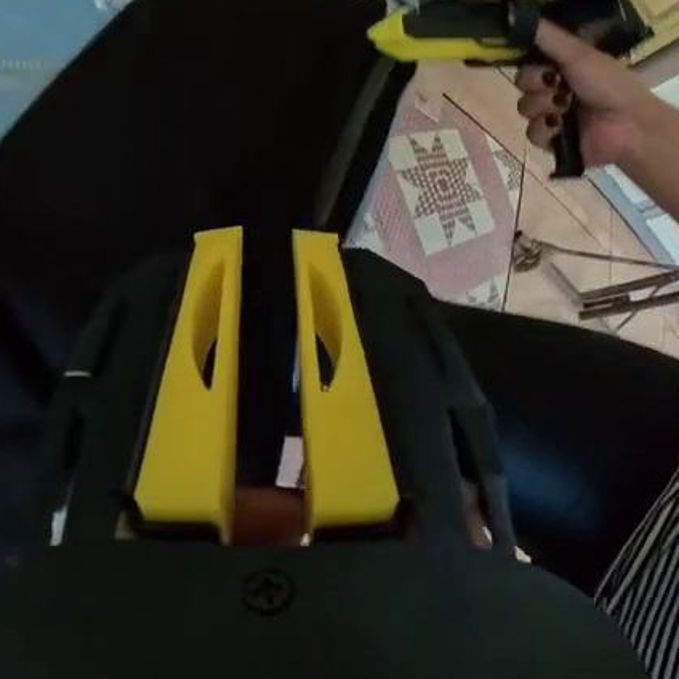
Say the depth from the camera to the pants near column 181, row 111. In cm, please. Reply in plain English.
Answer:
Relative to the camera, the pants near column 181, row 111 sits at a depth of 25.0 centimeters.
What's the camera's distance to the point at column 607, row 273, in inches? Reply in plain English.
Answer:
The estimated depth of the point at column 607, row 273 from the camera is 66.4 inches.
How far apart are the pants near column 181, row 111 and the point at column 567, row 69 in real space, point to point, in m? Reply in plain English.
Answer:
The distance from the pants near column 181, row 111 to the point at column 567, row 69 is 0.259 meters.
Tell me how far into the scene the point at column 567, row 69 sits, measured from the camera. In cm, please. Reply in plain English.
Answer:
The point at column 567, row 69 sits 24.3 centimeters from the camera.
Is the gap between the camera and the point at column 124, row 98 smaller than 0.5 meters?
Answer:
Yep
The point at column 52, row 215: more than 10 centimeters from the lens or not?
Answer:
Yep
